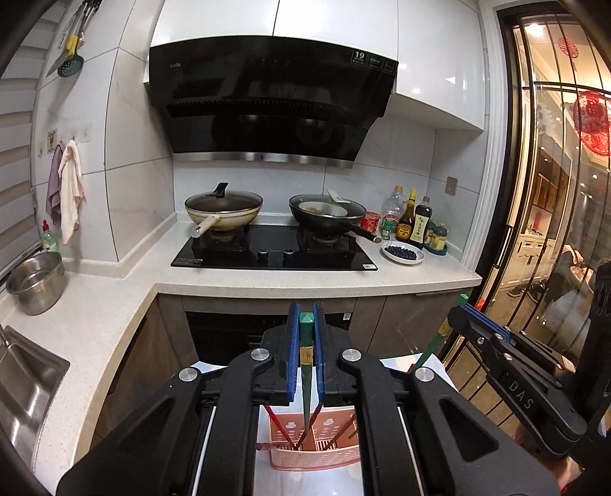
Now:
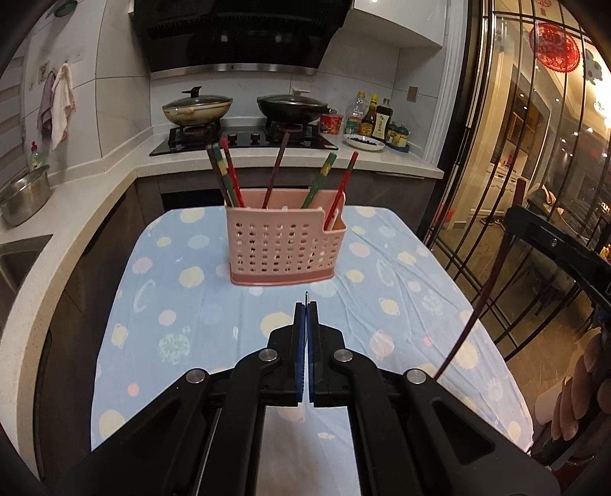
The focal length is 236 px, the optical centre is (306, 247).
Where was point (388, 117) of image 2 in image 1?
[427, 219]
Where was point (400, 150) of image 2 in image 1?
[438, 253]
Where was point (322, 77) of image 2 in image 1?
[357, 169]
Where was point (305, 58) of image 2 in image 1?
[339, 147]
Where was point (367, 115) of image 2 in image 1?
[405, 215]
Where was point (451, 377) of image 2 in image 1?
out of view
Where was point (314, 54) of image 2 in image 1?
[348, 143]
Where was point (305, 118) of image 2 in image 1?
[342, 230]
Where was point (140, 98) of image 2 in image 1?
[162, 184]
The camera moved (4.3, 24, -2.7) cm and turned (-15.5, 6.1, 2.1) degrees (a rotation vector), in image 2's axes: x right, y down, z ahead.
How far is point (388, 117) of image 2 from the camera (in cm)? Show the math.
Match in image 1: (427, 219)
Lens distortion: too large to triangulate
Estimated depth ≈ 102.8 cm
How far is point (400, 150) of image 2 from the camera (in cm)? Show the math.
Match in image 1: (438, 253)
Lens distortion: too large to triangulate
Estimated depth ≈ 113.3 cm
